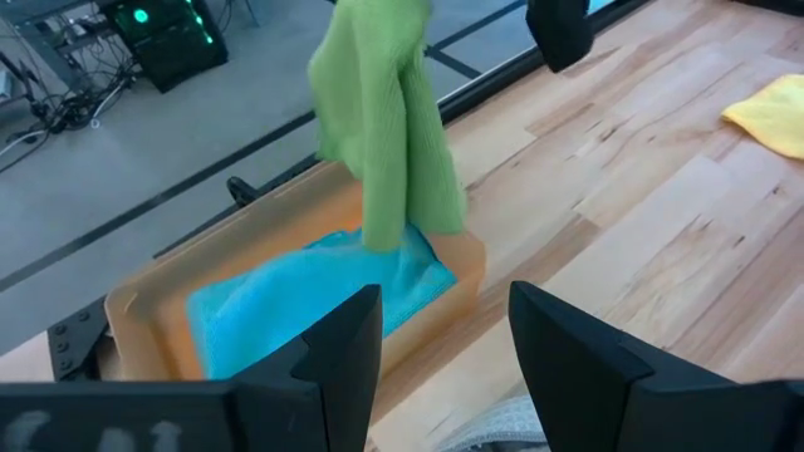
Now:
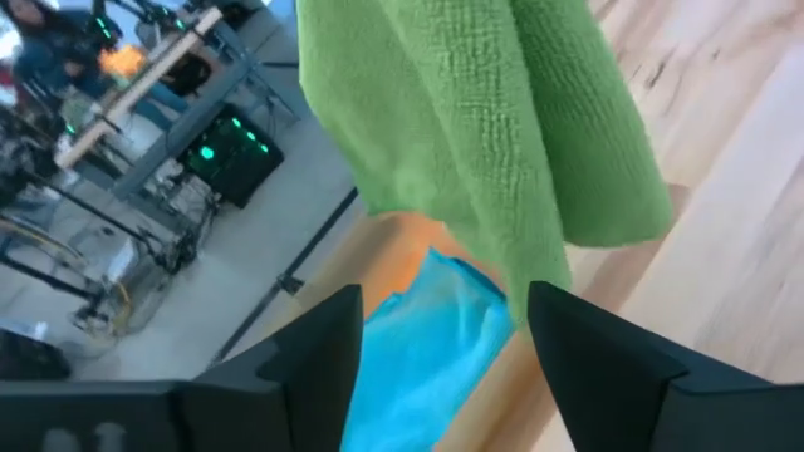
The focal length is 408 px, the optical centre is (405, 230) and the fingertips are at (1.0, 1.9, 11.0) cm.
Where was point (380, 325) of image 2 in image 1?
[323, 252]
